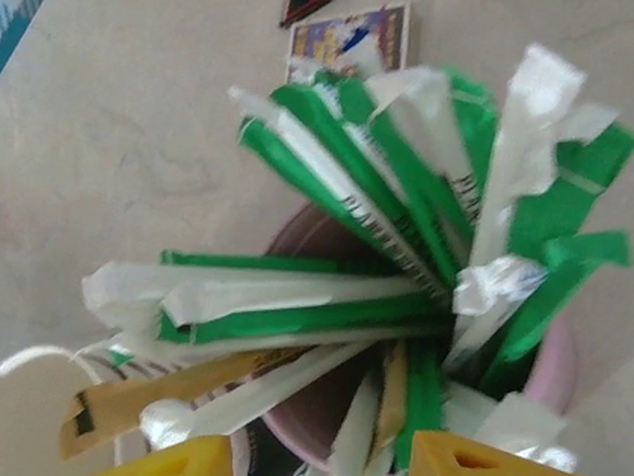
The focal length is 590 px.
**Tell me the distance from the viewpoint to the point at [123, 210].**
It's about 471 millimetres away.

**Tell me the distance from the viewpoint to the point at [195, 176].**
It's about 448 millimetres away.

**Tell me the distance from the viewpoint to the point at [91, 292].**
It's about 166 millimetres away.

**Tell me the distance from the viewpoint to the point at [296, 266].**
It's about 215 millimetres away.

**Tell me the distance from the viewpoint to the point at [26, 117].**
It's about 560 millimetres away.

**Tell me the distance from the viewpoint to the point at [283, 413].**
It's about 201 millimetres away.

